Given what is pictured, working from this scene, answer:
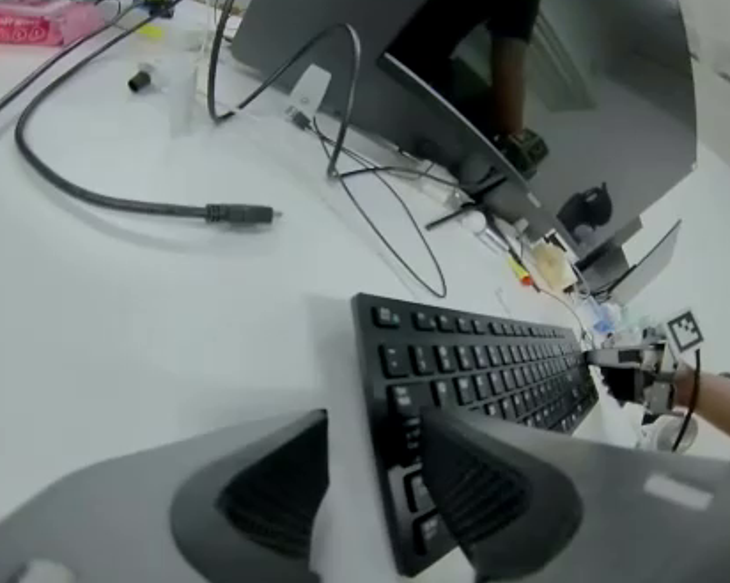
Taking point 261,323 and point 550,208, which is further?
point 550,208

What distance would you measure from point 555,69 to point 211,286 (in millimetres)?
387

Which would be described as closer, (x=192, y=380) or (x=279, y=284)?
(x=192, y=380)

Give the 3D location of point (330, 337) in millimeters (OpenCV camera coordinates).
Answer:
(-20, 26, 150)

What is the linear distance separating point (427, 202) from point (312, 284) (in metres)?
0.29

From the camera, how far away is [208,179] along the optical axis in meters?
0.16

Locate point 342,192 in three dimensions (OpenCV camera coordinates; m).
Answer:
(-0.022, -0.097, 0.250)

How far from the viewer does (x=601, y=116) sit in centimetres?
24.2

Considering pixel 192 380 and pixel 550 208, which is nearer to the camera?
pixel 192 380

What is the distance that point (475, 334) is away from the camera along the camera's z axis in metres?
0.19

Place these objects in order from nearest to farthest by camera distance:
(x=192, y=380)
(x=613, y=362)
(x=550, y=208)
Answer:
(x=192, y=380)
(x=613, y=362)
(x=550, y=208)

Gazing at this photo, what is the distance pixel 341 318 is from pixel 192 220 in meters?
0.10

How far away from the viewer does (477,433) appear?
0.07 meters

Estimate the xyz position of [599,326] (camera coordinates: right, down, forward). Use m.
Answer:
(0.796, 0.128, 0.723)

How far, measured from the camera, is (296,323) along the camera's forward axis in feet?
0.47

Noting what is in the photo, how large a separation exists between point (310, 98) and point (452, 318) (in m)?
0.36

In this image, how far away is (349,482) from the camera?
0.11 m

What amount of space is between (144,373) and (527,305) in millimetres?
463

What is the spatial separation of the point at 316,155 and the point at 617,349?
1.589 feet

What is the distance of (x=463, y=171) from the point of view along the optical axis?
45.2cm

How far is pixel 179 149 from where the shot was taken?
158mm

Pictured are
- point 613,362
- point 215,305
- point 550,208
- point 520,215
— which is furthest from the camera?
point 520,215

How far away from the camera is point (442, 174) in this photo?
38.7 centimetres
